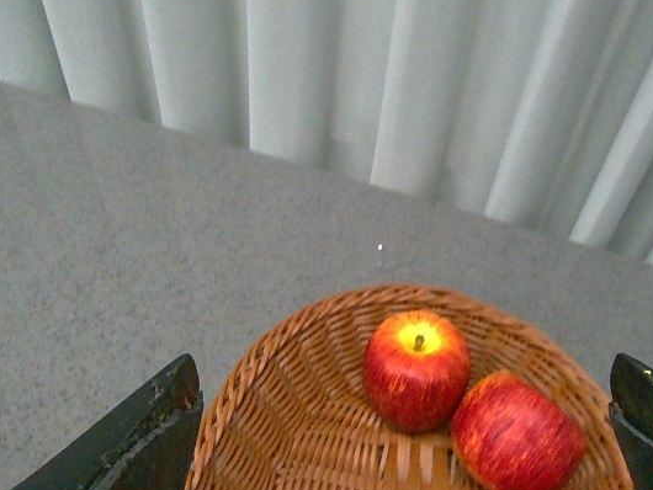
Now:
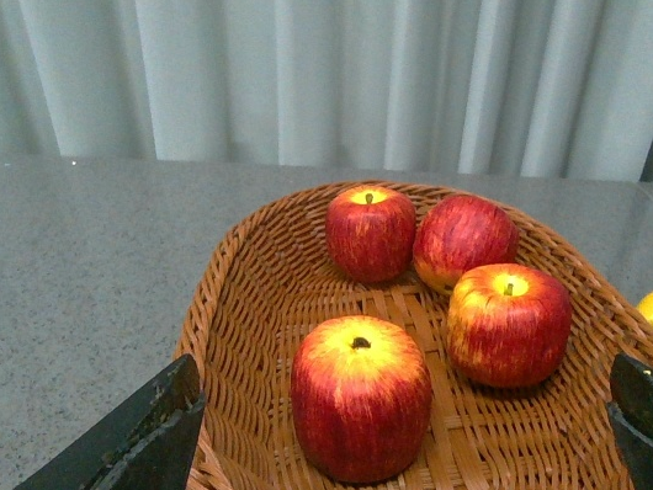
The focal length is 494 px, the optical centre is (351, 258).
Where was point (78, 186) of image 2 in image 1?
[163, 177]
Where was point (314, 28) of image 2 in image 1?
[437, 49]
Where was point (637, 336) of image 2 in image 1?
out of view
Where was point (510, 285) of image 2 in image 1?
out of view
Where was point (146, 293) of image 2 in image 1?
[178, 356]
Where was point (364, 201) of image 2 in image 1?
[412, 345]
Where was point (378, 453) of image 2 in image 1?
out of view
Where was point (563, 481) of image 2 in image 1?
out of view
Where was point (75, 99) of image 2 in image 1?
[180, 75]
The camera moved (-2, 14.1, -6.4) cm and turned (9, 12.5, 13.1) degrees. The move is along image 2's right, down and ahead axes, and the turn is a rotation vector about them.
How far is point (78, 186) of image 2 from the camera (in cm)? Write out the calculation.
Match in image 1: (163, 177)
Lens distortion: small
With the camera's turn undone = (163, 177) rotated by (-9, -12.5, -13.1) degrees = (22, 313)
Parallax in y = 313 - 186 = 127 px
Pixels from centre = 313 - 258 = 55 px
Depth = (focal length * move down - pixels from centre * move ahead) / parallax = (494 * 14.1 - 55 * (-6.4)) / 127 = (6965.4 - (-352)) / 127 = 7317.4 / 127 = 57.6 cm
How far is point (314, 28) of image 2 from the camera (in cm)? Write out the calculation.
Match in image 1: (437, 49)
Lens distortion: small
With the camera's turn undone = (437, 49) rotated by (-9, -12.5, -13.1) degrees = (289, 135)
Parallax in y = 135 - 28 = 107 px
Pixels from centre = 135 - 258 = -123 px
Depth = (focal length * move down - pixels from centre * move ahead) / parallax = (494 * 14.1 - (-123) * (-6.4)) / 107 = (6965.4 - 787.2) / 107 = 6178.2 / 107 = 57.7 cm
